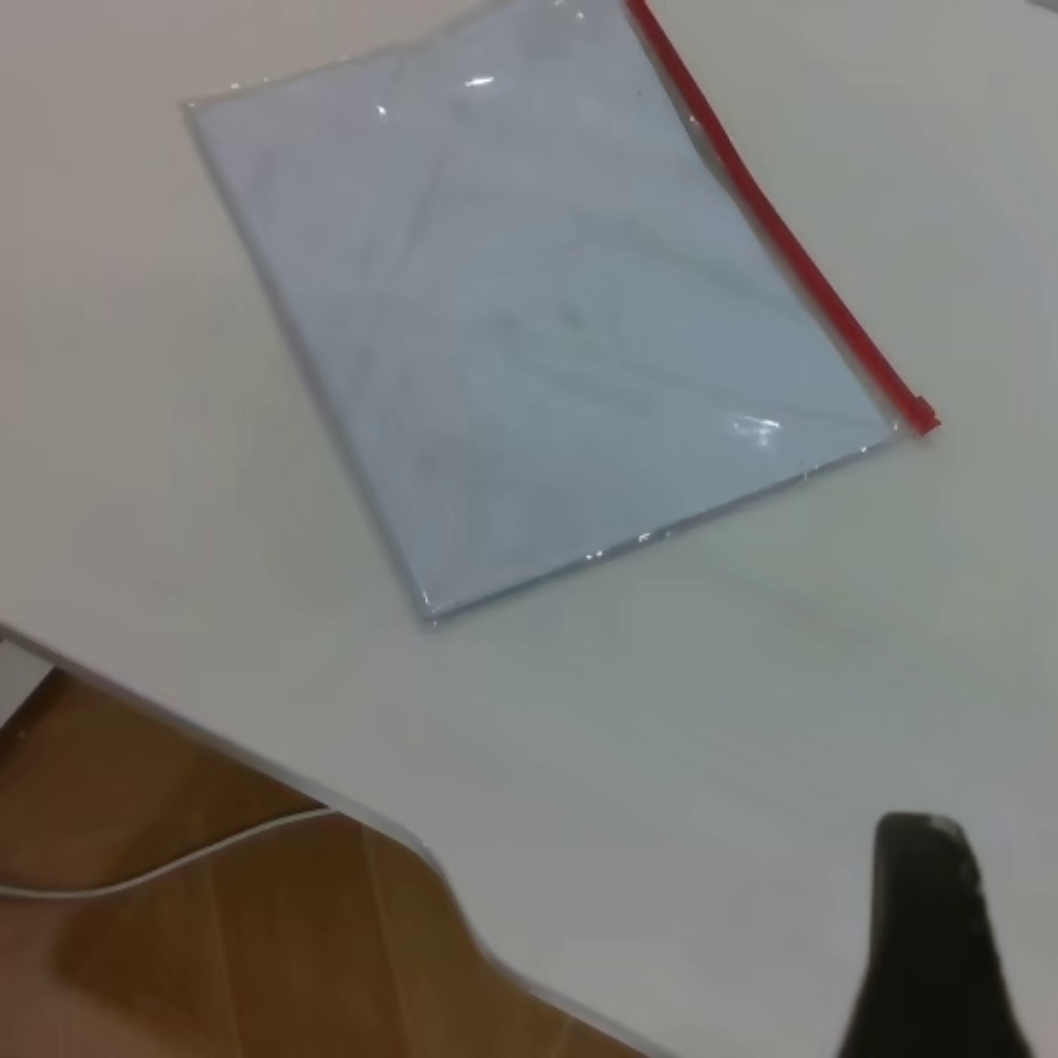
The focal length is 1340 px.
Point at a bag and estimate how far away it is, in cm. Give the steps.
Location: (530, 307)
Endpoints: (308, 384), (748, 179)
Size in pixels = sqrt((748 - 308)^2 + (384 - 179)^2) = 485 px
Real size: about 23.8 cm
Depth = focal length * real size / size in pixels = 1340 * 23.8 / 485 = 65.8 cm
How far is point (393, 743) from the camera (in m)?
0.50
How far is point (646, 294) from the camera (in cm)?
62.4
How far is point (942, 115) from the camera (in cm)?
70.5
